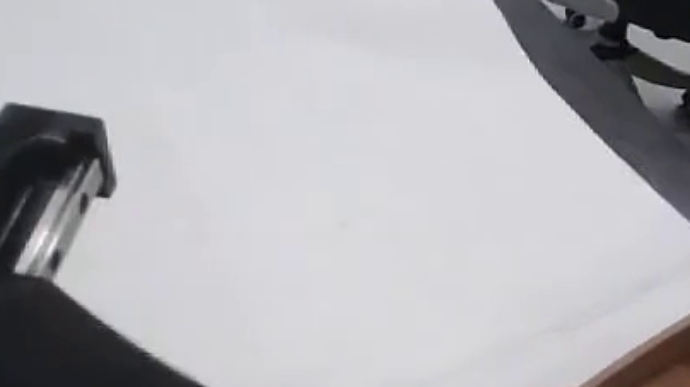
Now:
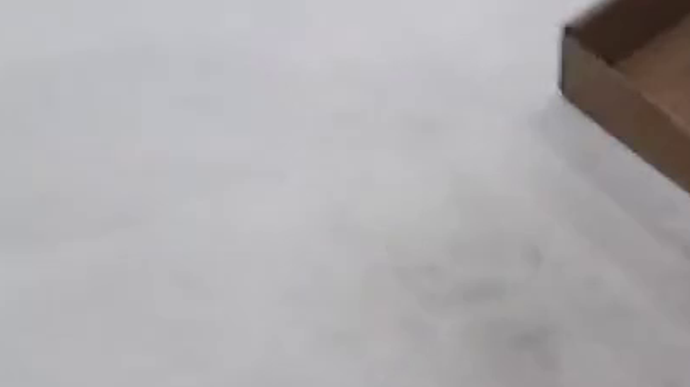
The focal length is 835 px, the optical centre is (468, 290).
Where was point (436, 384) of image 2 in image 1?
out of view
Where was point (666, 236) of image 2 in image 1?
out of view
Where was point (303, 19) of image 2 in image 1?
[260, 326]
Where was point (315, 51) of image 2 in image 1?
[268, 369]
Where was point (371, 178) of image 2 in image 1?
out of view
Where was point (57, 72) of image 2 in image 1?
out of view
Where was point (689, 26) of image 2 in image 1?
out of view
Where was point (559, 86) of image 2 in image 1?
out of view
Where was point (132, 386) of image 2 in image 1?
out of view
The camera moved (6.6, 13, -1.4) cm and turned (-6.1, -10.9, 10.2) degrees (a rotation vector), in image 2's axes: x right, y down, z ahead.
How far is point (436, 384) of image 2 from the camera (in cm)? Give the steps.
Same point in image 1: out of view, so can't triangulate
Depth by eye: about 33.9 cm
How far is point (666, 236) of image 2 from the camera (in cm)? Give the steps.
Same point in image 1: out of view, so can't triangulate
Depth by eye: about 38.1 cm
